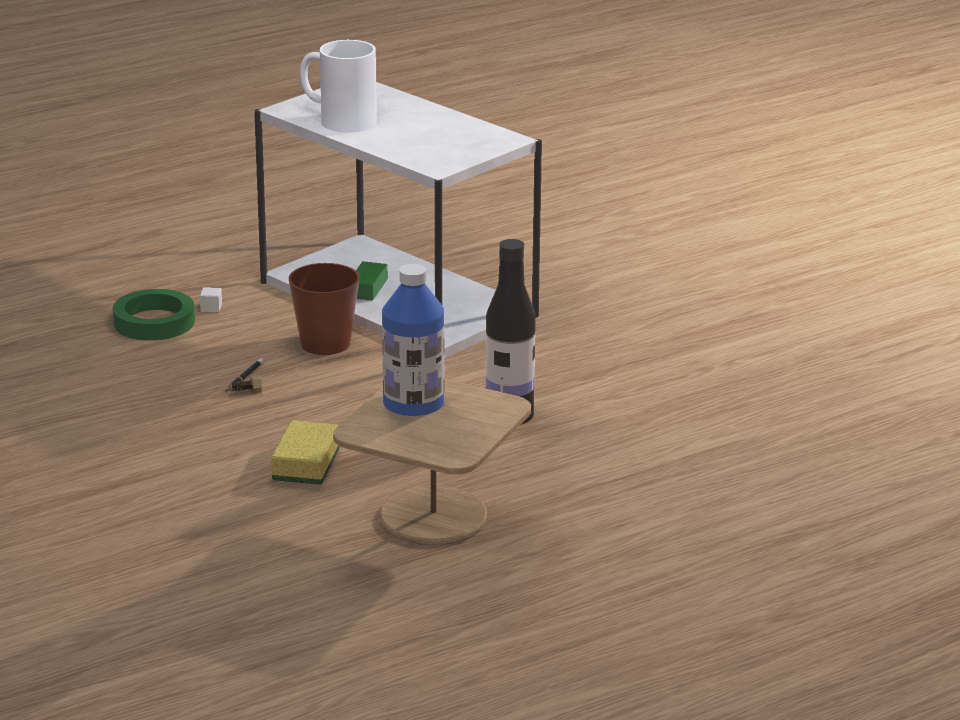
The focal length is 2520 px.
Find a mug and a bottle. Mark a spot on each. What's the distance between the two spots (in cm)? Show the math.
Mug: at (344, 85), depth ≈ 324.0 cm
Bottle: at (511, 329), depth ≈ 303.2 cm
Difference in the image plane ≈ 38.1 cm
Depth difference = 324.0 - 303.2 = 20.8 cm
Straight-line distance = √(difference in the image plane² + depth difference²) = √(38.1² + 20.8²) = 43.4 cm
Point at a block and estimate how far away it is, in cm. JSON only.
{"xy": [371, 279], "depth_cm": 337.4}
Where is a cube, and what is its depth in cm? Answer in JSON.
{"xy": [211, 300], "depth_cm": 335.9}
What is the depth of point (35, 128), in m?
3.948
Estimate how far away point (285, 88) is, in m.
4.109
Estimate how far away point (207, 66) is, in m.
4.198
